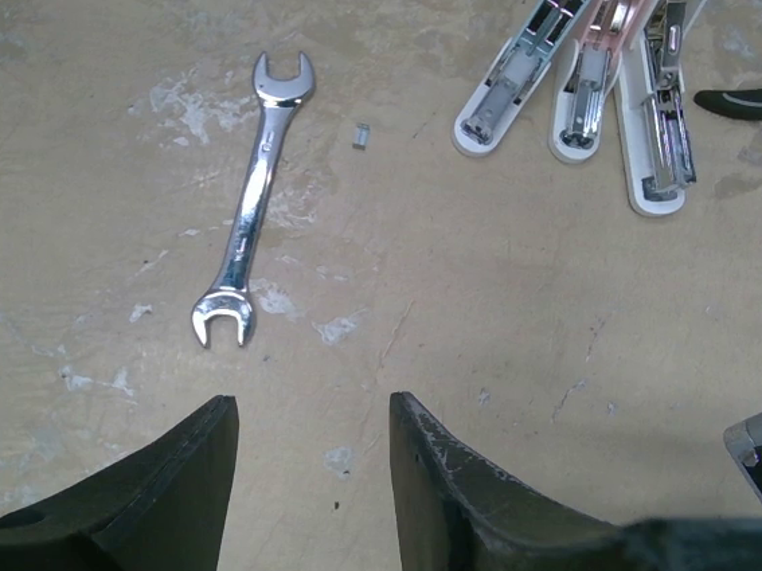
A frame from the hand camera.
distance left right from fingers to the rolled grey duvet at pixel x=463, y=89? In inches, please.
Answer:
Can't see any rolled grey duvet.
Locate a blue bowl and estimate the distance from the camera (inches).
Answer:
Blue bowl not found.
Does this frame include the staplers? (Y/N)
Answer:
Y.
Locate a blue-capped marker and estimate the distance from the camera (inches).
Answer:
Blue-capped marker not found.
